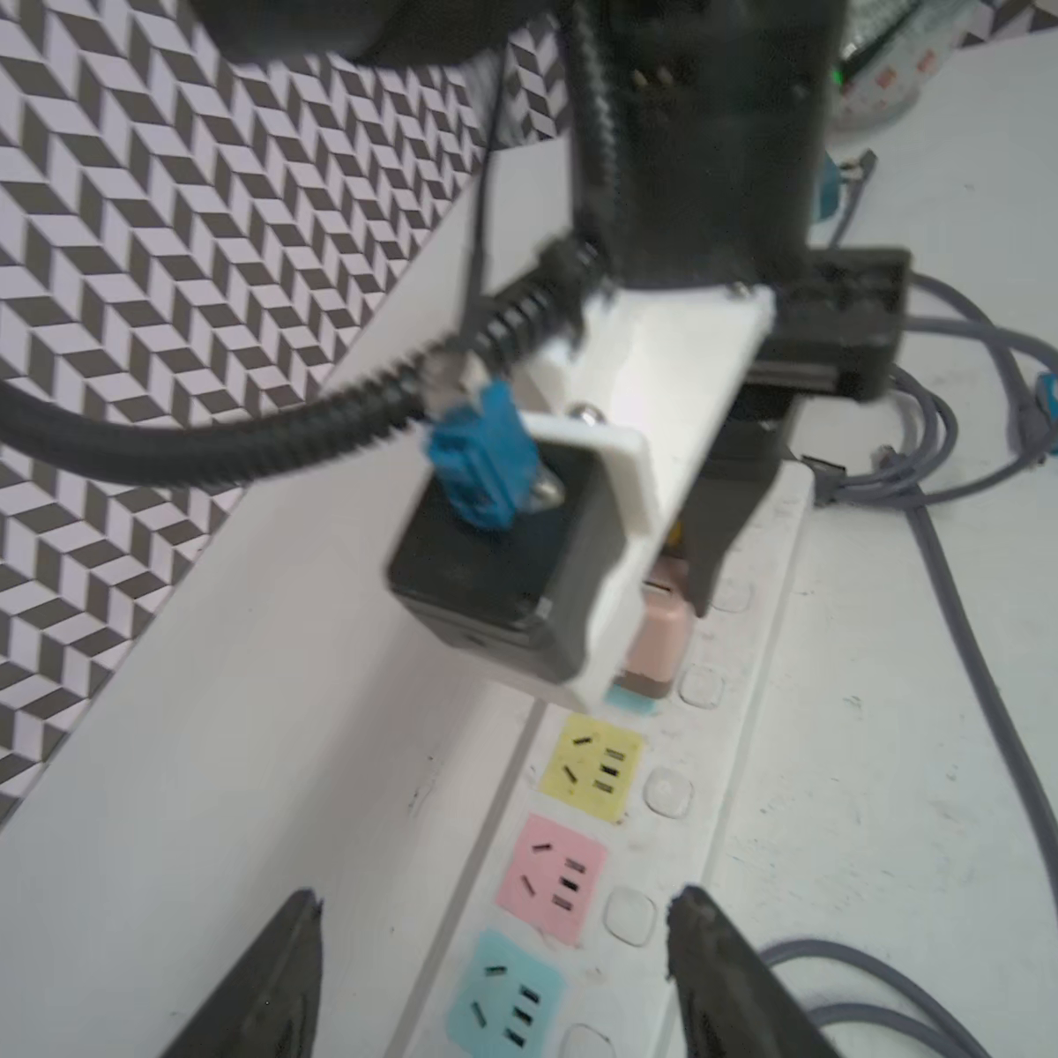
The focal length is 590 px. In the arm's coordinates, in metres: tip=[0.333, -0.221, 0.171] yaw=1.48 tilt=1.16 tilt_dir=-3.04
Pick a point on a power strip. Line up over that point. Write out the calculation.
Power strip: at (566, 986)
Where the gripper would land: (659, 986)
Gap right in the picture ≈ -0.029 m
Gap up in the picture ≈ 0.000 m
Picture right, in the arm's axes = (cos(yaw), sin(yaw)) = (cos(1.48), sin(1.48)) = (0.091, 0.996)
Picture up, in the arm's axes = (-sin(yaw), cos(yaw)) = (-0.996, 0.091)
Move = gap right * picture right + gap up * picture up = -0.029 * (0.091, 0.996) + 0.000 * (-0.996, 0.091) = (-0.003, -0.029) m
New position = tip + move = (0.333, -0.221) + (-0.003, -0.029) = (0.330, -0.250) m
Length of the move = sqrt((-0.003)^2 + (-0.029)^2) = 0.029 m
Lined up before the move (within 0.02 m)? 0.029 >= 0.02, so no
